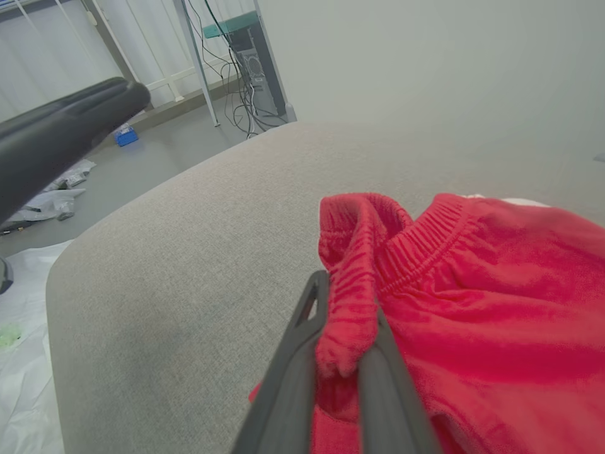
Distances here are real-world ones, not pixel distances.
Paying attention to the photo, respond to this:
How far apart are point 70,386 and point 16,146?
211mm

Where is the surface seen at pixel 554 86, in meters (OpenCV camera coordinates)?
(0.413, -0.233, 0.480)

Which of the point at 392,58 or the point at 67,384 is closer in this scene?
the point at 67,384

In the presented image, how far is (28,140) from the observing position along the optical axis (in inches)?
4.66

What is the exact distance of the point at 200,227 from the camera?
0.36m

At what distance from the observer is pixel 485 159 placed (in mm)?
314

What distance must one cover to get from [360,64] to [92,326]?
788 mm

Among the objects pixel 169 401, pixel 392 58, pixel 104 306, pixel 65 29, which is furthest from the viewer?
pixel 65 29

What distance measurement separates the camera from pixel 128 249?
37.7 cm

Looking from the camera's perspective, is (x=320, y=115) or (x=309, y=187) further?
(x=320, y=115)

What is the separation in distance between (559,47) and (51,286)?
768mm

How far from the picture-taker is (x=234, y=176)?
45.8 cm

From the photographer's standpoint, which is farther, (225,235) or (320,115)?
(320,115)

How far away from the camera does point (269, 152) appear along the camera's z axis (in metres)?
0.50

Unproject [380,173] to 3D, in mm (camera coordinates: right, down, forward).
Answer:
(87, -59, 342)

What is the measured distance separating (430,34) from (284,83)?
0.59 metres

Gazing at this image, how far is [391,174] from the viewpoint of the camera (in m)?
0.33

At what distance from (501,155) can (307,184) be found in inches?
8.33

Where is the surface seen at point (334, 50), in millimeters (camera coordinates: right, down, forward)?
(86, -465, 848)

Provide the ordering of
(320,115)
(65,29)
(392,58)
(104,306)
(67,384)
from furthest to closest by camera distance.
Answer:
(65,29)
(320,115)
(392,58)
(104,306)
(67,384)

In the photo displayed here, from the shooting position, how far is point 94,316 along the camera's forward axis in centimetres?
29.9

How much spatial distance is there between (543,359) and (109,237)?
460 mm

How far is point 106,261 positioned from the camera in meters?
0.37
